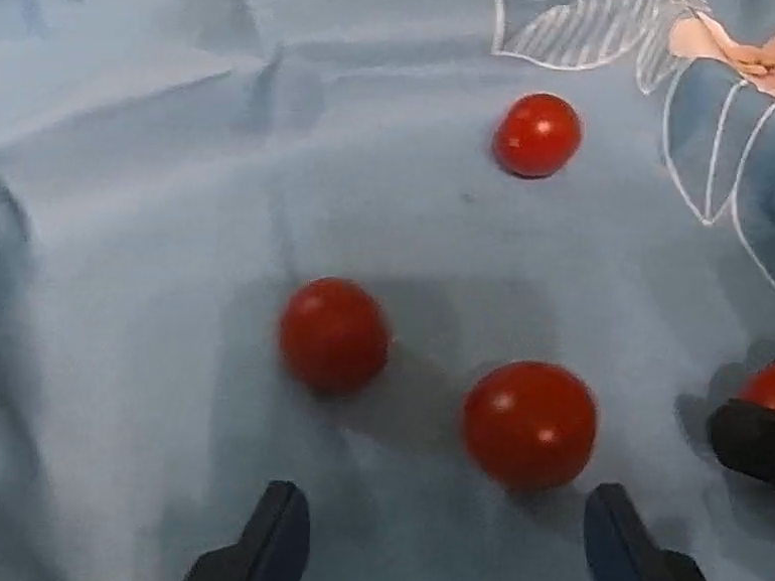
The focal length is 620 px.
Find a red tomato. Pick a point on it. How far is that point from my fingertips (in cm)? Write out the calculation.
Where the fingertips would meet: pixel (456, 502), depth ≈ 13.1 cm
Red tomato: pixel (530, 416), depth ≈ 13.5 cm
Forward = object depth − fingertip depth = 13.5 − 13.1 = 0.4 cm
Right of the fingertips ≈ 1.7 cm
Down from the fingertips ≈ -1.8 cm
Straight-line distance = √(forward² + right² + down²) = √(0.4² + 1.7² + (-1.8)²) = 2.5 cm
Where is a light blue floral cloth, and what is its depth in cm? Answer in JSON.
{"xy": [166, 48], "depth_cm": 17.2}
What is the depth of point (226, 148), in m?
0.186
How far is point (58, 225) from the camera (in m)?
0.167
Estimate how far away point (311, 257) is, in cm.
17.8
